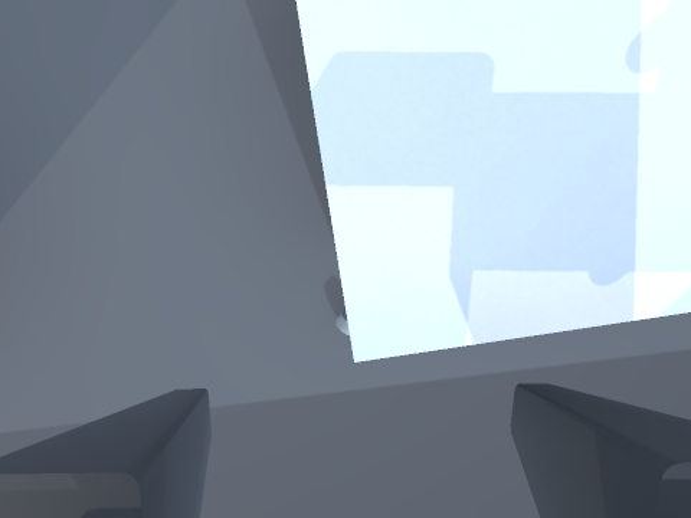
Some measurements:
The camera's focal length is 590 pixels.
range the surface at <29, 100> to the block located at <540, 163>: 11 cm
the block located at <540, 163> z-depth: 8 cm
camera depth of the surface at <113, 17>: 13 cm
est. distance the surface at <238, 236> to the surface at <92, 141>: 4 cm
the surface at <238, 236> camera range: 15 cm
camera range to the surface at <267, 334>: 15 cm
